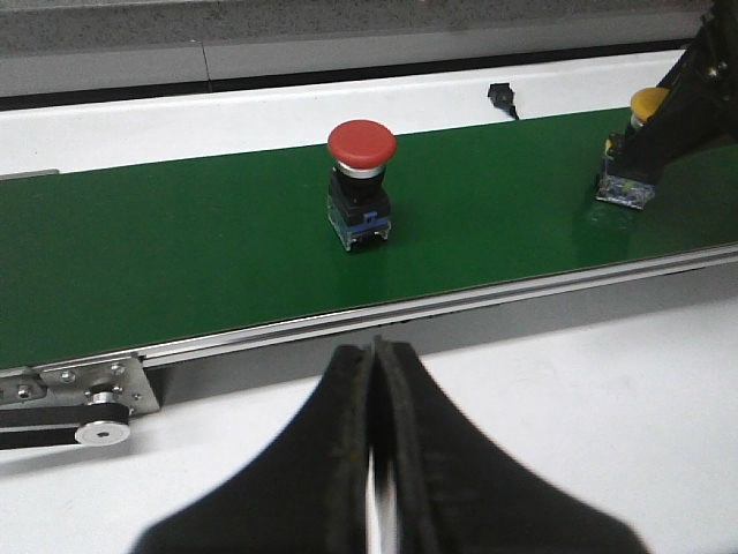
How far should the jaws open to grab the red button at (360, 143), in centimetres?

around 3.6 centimetres

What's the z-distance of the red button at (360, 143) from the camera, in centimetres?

around 29.4 centimetres

